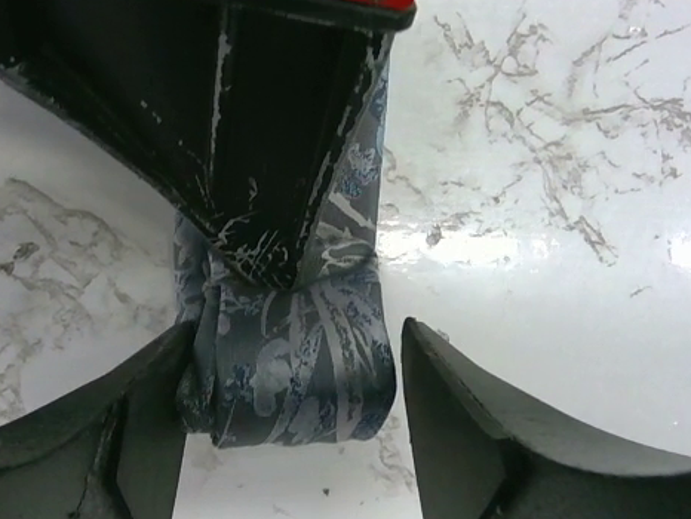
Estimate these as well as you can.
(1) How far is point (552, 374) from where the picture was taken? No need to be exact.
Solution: 18 centimetres
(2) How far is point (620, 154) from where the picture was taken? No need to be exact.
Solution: 17 centimetres
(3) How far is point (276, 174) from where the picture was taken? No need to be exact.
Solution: 11 centimetres
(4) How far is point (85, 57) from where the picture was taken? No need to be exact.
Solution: 9 centimetres
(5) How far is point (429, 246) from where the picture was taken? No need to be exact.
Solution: 17 centimetres
